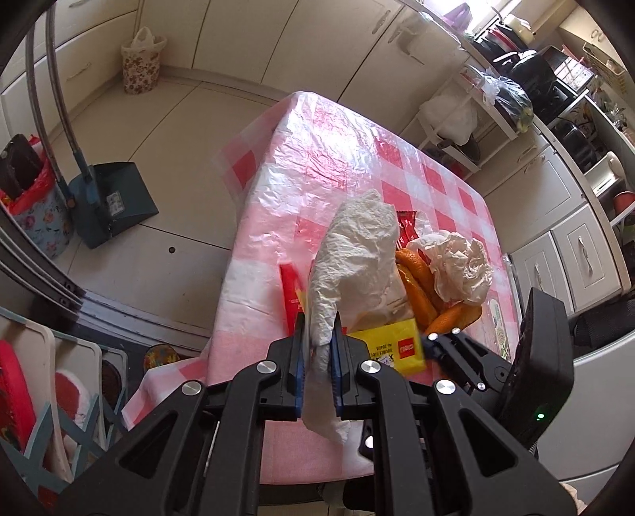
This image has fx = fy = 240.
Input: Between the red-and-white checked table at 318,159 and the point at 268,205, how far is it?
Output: 10.4 cm
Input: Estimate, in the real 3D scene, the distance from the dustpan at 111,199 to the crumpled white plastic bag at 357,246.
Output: 76.0 cm
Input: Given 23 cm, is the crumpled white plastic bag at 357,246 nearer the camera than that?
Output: Yes
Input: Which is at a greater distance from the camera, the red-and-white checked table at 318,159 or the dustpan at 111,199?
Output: The dustpan
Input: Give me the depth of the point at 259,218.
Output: 20.7 cm
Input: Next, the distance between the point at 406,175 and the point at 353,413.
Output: 37.4 cm
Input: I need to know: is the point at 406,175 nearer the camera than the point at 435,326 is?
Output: No
